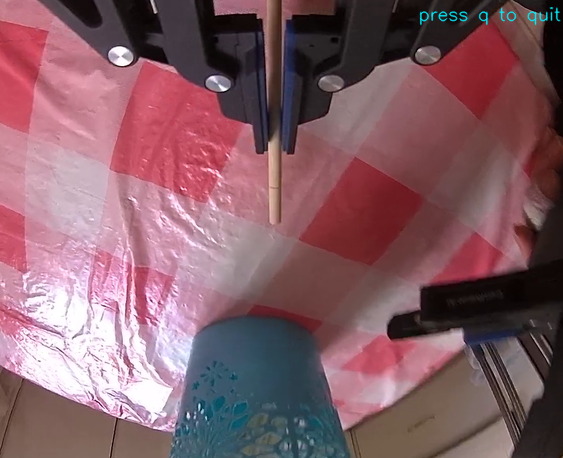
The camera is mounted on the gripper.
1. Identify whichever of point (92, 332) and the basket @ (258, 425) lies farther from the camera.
Point (92, 332).
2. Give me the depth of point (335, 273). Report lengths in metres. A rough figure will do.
Approximately 0.19 m.
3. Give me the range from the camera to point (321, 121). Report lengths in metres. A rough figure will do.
Approximately 0.14 m.
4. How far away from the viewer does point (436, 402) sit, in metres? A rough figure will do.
Approximately 1.01 m.
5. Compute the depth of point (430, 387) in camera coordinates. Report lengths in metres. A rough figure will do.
Approximately 1.09 m.
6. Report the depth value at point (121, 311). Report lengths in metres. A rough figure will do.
Approximately 0.19 m.
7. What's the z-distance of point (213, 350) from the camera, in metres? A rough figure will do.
Approximately 0.19 m.
